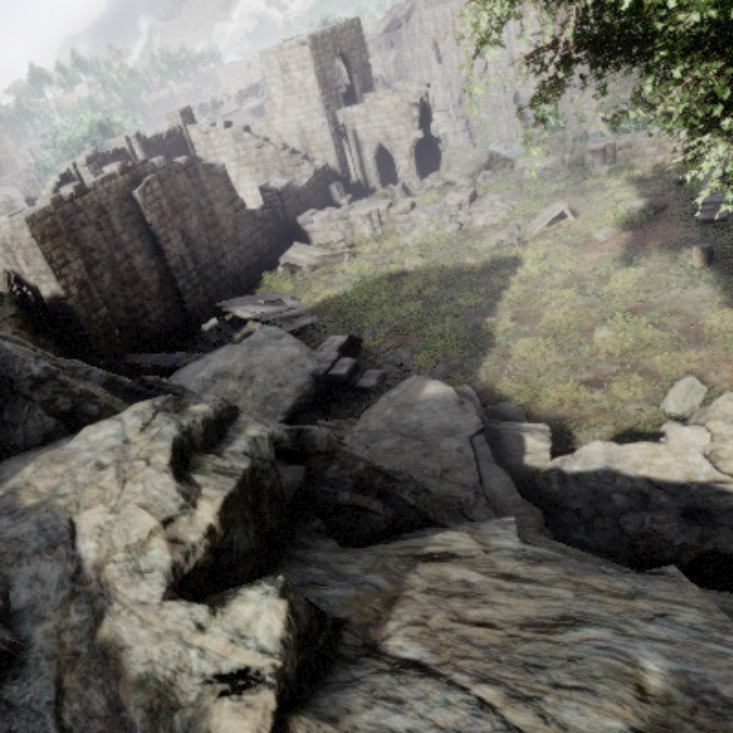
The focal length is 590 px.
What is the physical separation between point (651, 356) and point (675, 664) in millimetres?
12704

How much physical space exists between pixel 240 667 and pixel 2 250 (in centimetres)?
2250

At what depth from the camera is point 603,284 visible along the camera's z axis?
1857 cm

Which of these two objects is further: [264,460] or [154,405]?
[154,405]

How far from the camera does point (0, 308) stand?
711 inches

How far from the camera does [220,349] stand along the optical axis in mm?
21012

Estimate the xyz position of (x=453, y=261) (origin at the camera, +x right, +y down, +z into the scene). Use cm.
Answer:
(338, -417, 2410)

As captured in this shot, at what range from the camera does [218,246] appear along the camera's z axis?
27856mm

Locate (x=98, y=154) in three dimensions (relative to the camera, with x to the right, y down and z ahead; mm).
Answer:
(-15085, -11820, 32314)

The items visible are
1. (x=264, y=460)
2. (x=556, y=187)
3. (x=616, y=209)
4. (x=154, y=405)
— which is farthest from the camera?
(x=556, y=187)

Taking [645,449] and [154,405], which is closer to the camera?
[154,405]

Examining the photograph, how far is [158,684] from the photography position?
3271 millimetres

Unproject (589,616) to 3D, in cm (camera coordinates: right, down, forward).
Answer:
(138, 156, 371)

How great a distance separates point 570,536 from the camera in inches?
369

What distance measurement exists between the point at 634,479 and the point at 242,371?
11441mm

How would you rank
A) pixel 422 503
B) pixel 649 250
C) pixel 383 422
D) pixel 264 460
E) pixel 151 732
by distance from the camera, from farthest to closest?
pixel 649 250 > pixel 383 422 > pixel 422 503 > pixel 264 460 > pixel 151 732

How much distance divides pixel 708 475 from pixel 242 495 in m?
7.06

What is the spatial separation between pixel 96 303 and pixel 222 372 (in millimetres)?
7432

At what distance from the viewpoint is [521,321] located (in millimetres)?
18214

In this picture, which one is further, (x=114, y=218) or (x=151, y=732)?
(x=114, y=218)

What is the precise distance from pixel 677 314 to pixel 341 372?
29.4 ft

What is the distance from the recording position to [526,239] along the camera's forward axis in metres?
23.3

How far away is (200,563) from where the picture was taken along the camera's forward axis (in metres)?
4.28
